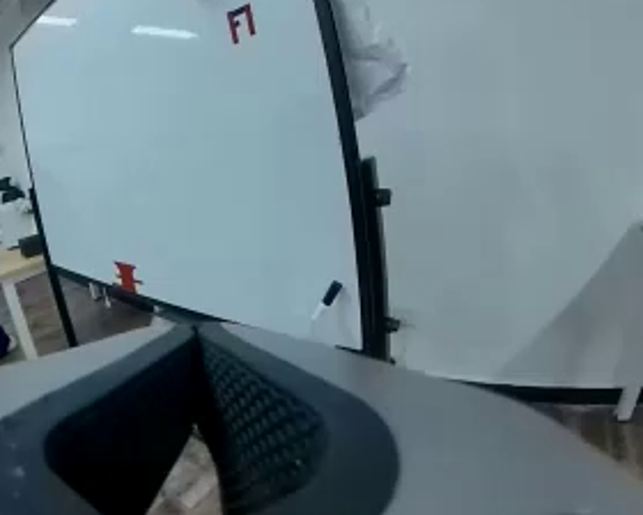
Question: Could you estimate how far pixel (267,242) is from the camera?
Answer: About 62.0 centimeters.

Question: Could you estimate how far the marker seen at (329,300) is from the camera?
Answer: About 60.3 centimeters.

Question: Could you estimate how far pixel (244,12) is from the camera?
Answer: About 46.2 centimeters.

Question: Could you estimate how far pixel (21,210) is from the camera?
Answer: About 160.8 centimeters.

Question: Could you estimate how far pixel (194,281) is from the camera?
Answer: About 74.3 centimeters.

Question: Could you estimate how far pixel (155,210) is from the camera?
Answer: About 71.5 centimeters.

